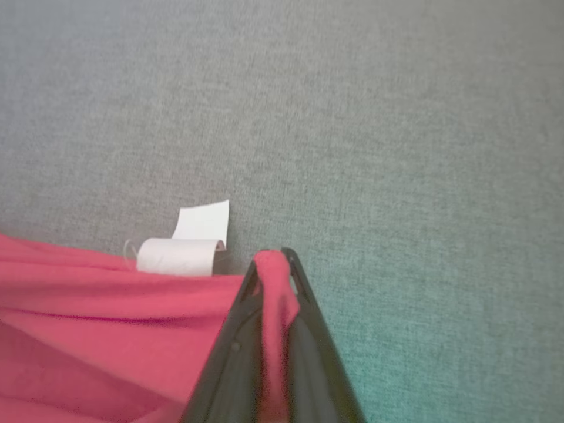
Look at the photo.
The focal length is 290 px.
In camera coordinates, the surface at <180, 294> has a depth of 11.8 cm.
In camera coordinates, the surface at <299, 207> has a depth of 14.4 cm.
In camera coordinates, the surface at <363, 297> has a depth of 12.9 cm.
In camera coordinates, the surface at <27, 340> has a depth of 12.3 cm.
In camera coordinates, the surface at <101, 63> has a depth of 18.8 cm.
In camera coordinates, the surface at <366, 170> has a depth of 15.2 cm.
